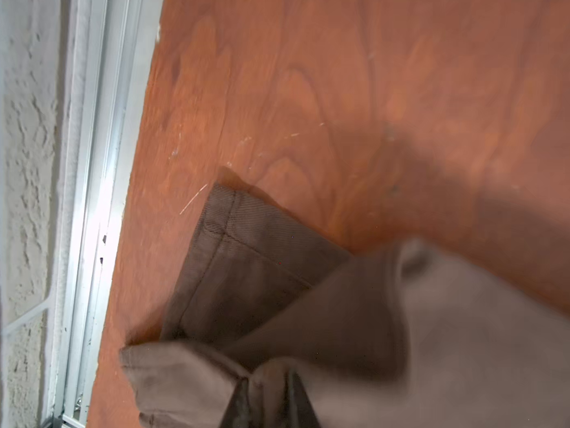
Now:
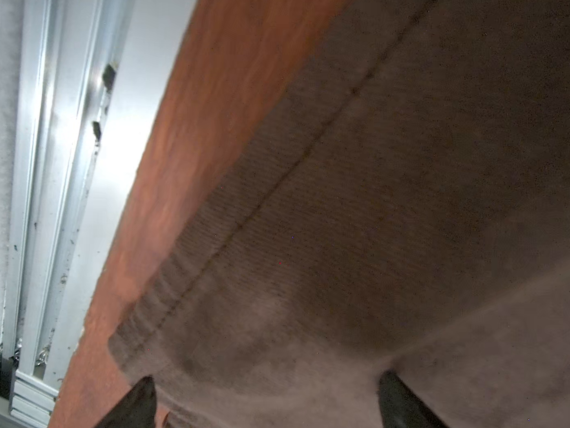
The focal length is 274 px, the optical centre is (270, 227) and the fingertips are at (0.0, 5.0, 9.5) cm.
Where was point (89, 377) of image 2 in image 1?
[103, 399]
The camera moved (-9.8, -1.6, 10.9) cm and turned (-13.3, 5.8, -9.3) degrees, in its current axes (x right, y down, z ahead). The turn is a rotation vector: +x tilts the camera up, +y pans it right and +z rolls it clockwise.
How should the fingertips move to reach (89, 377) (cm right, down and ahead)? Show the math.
Match in image 1: (103, 399)
Lens distortion: small, but non-square pixels can throw off triangulation
Depth ≈ 14.9 cm
Right of the camera ≈ -9.9 cm
Down from the camera ≈ 7.6 cm
From the fingertips = (right, down, depth) − fingertips = (-9.9, 7.6, 14.9) − (0.0, 5.0, 9.5) = (-9.9, 2.6, 5.4) cm
Would the fingertips close on that exact spot? no
